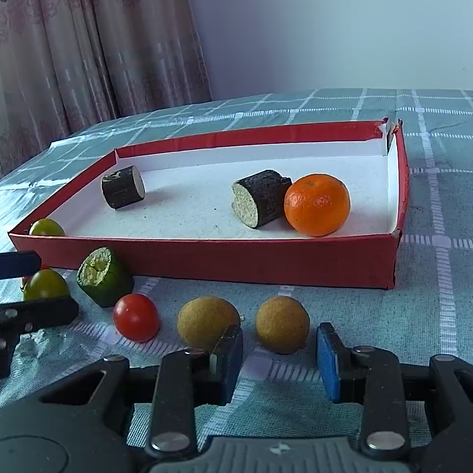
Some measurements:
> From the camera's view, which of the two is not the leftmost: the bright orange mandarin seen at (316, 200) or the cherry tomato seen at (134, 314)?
The bright orange mandarin
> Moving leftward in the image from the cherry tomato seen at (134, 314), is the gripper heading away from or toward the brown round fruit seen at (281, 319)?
Away from
